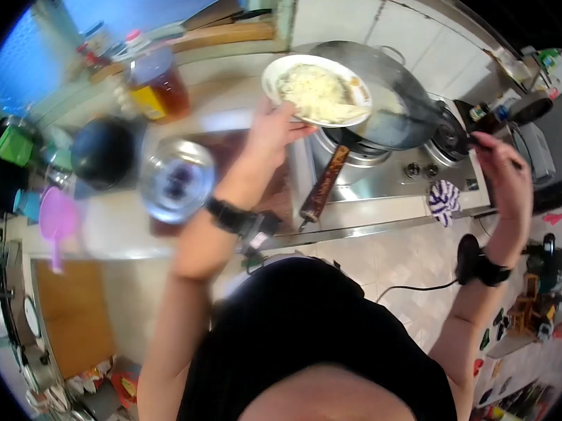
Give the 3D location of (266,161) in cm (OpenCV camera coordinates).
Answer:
(-1.8, -6.3, 27.1)

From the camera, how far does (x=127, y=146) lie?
54.9 centimetres

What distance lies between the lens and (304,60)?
1.178ft

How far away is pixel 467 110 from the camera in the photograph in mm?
830

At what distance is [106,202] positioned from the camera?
0.455 meters

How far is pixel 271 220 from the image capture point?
0.518 m

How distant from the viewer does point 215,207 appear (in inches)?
10.70

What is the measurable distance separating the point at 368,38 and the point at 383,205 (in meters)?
0.544

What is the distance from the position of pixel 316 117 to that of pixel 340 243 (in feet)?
3.849

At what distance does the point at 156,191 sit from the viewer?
0.507 m

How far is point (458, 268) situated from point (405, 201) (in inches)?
14.29

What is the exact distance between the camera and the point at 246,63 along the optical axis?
65.5cm

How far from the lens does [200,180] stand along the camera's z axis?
0.527 m

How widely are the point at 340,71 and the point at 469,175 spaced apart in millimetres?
731

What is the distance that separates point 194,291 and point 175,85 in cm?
55.1

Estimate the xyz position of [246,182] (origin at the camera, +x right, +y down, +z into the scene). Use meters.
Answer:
(-0.045, -0.036, 0.272)

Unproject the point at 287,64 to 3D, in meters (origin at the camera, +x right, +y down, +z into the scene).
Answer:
(0.010, -0.288, 0.353)

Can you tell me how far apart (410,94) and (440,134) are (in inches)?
9.90
